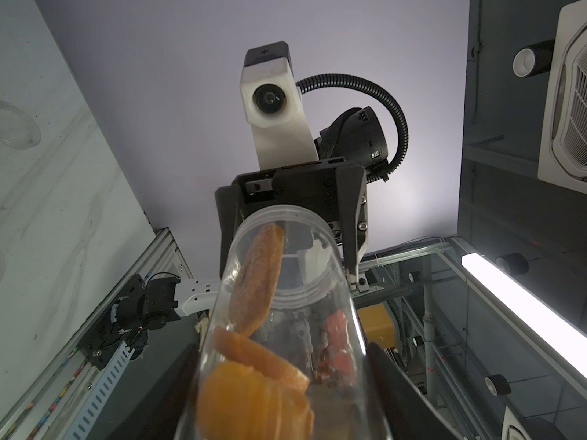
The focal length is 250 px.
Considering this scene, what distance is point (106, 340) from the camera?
1.548 ft

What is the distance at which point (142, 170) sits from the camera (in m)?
0.711

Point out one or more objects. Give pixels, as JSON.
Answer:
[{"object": "cookies", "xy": [256, 278]}]

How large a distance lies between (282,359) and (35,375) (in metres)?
0.512

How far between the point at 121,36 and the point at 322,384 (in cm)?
80.9

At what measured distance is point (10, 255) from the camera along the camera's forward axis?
0.357m

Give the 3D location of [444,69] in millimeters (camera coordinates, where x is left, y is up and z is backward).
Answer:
(-383, 359, -640)

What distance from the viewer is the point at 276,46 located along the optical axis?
0.542 feet

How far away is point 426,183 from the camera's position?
76.2 cm

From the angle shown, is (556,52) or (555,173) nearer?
(556,52)

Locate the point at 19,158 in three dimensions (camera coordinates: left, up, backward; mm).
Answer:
(468, 98, -401)

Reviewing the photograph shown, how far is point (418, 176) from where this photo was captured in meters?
0.751

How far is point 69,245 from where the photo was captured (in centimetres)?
45.6

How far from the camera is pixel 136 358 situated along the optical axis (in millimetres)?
549

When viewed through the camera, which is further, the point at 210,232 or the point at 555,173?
the point at 555,173

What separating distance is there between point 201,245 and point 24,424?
1.772 ft

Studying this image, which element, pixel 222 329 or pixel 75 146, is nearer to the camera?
pixel 222 329

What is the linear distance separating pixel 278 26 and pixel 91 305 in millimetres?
712
